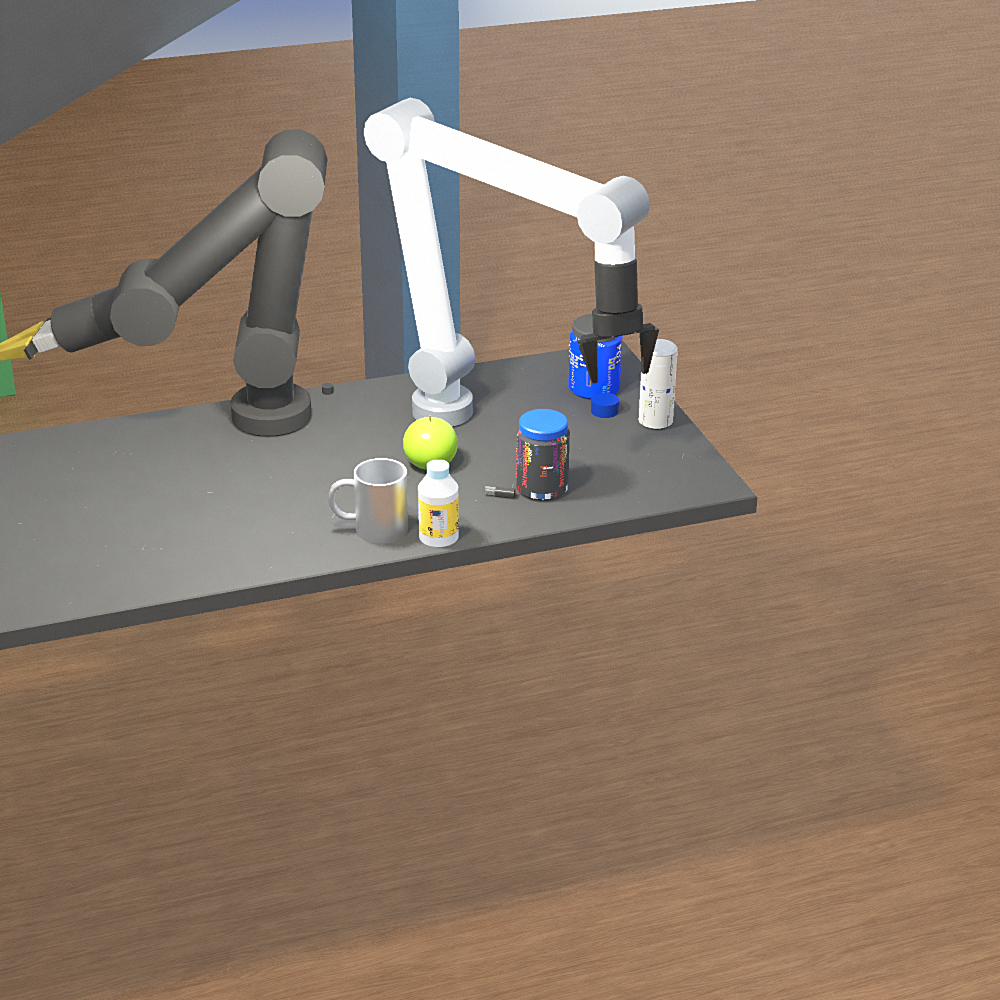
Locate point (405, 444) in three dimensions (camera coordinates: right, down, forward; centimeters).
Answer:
(-13.9, -8.2, 268.1)

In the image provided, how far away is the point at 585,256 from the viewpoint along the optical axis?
5.372m

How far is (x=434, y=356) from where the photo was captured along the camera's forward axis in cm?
274.9

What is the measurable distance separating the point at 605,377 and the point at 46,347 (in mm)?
854

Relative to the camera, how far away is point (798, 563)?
400.8 cm

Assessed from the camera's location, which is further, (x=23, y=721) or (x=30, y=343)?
(x=23, y=721)

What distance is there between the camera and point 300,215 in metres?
2.604

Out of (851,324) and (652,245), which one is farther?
(652,245)

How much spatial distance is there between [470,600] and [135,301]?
143.2 centimetres

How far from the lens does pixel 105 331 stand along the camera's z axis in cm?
267.1

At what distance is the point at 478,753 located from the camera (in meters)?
3.454

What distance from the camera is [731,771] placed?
3.415 metres

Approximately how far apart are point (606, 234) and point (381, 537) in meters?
0.520

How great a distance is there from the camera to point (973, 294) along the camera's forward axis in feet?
16.967

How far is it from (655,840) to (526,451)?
0.975 meters

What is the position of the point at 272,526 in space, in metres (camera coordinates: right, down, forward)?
(-0.321, 0.037, 2.572)

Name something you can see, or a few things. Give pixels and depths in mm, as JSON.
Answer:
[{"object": "plug", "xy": [500, 491], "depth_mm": 2634}, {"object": "mug", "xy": [377, 500], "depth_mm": 2499}]

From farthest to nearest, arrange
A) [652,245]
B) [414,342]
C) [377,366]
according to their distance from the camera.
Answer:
[652,245] > [377,366] > [414,342]
